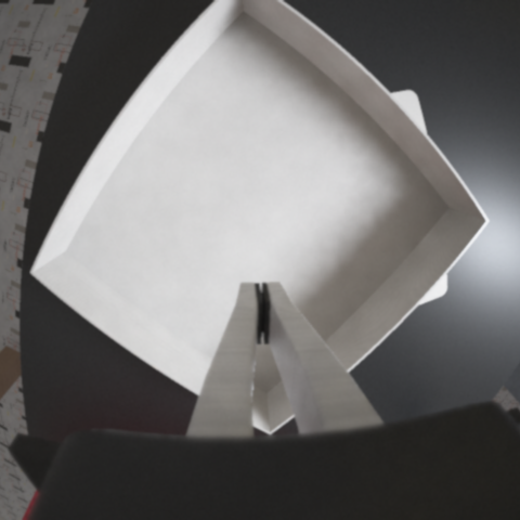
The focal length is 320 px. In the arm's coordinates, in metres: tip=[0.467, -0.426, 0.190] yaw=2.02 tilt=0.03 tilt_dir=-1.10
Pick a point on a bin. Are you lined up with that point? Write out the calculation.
Bin: pixel (257, 202)
Where the gripper would land: (251, 218)
Error right in the image ≈ 0.006 m
Error up in the image ≈ 0.016 m
Image right, in the arm's axes = (cos(yaw), sin(yaw)) = (cos(2.02), sin(2.02)) = (-0.434, 0.901)
Image up, in the arm's axes = (-sin(yaw), cos(yaw)) = (-0.901, -0.434)
Move = error right × image right + error up × image up = 0.006 × (-0.434, 0.901) + 0.016 × (-0.901, -0.434) = (-0.017, -0.002) m
Goal = tip + move = (0.467, -0.426) + (-0.017, -0.002) = (0.450, -0.428) m
Length of the move = √((-0.017)² + (-0.002)²) = 0.017 m
Lined up (within 0.02 m)? 0.017 < 0.02, so yes
